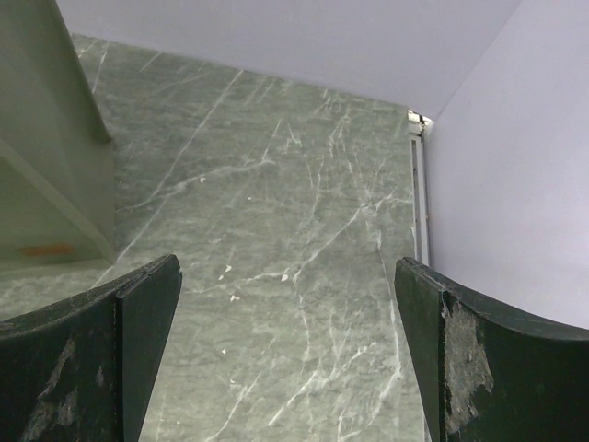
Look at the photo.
is pixel (x=469, y=310) nearer to camera compared to pixel (x=101, y=130)
Return a boolean. True
How much farther off is pixel (x=357, y=221) than pixel (x=531, y=106)? In cm, please. Around 12.9 centimeters.
What is the Euclidean distance between pixel (x=452, y=401) and pixel (x=427, y=223)? In cm, please. Around 56.1 centimeters.
From the camera, how far is pixel (x=452, y=401)? In cm, please. Around 9.7 centimeters.
